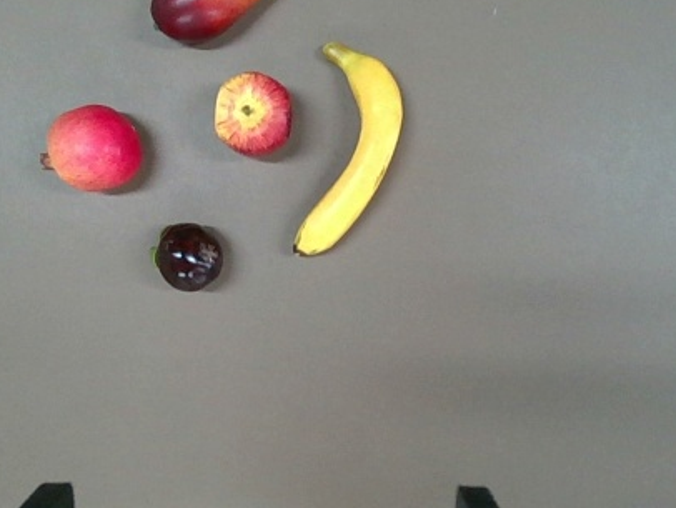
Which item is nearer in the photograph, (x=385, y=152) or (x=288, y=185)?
(x=385, y=152)

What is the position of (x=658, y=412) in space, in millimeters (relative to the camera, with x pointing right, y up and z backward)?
(302, -150, -618)

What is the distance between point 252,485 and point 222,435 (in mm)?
58

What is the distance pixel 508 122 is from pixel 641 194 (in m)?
0.139

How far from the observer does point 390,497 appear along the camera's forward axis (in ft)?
2.048

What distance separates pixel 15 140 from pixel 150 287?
188 mm

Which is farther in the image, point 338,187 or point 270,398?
point 270,398

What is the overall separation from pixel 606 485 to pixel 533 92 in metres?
0.378

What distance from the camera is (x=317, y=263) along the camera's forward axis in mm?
609

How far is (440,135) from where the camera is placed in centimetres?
60.1

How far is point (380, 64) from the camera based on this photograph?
57.5 cm

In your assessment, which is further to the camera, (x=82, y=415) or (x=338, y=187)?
(x=82, y=415)

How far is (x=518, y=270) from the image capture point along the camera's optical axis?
609mm

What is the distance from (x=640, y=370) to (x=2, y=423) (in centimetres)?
62.0

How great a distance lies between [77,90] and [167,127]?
91 millimetres

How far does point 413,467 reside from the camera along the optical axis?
622 millimetres

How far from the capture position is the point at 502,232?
1.991ft

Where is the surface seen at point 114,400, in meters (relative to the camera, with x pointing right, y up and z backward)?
(-0.220, -0.143, -0.616)

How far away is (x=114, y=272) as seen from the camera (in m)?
0.608

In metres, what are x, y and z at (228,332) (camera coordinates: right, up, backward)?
(-0.105, -0.075, -0.613)

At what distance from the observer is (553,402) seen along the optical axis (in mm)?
617
